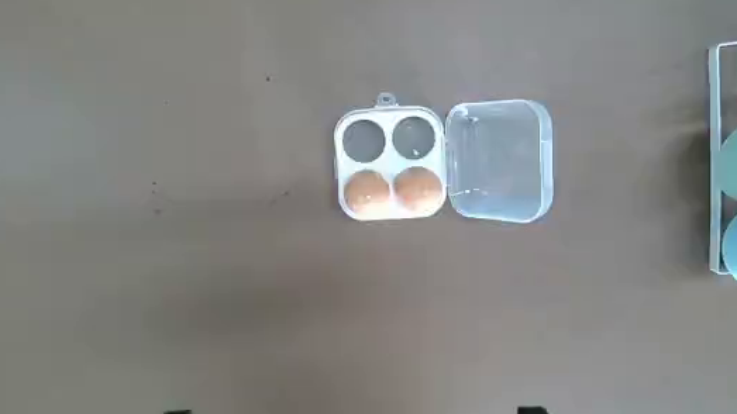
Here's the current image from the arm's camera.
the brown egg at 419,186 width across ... 0.05 m.
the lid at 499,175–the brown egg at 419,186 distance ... 0.07 m.
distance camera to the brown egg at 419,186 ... 0.50 m.
